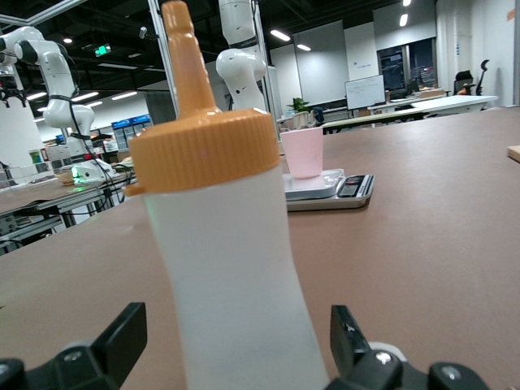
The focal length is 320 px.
In comparison to the bottle, how is the cup placed relative to the camera: farther or closer? Answer: Farther.
Which direction, right or left, gets the cup over to the bottle? Answer: Left.
In the wrist camera image, does the scale at [333, 190] need to be moved right or left to be at the bottle? Answer: Left.
What depth direction, closer to the camera or farther from it, takes the bottle to the scale at [333, 190]? Answer: Farther.
gripper needs to back off from the cup — up or down in the frame? Answer: Down.
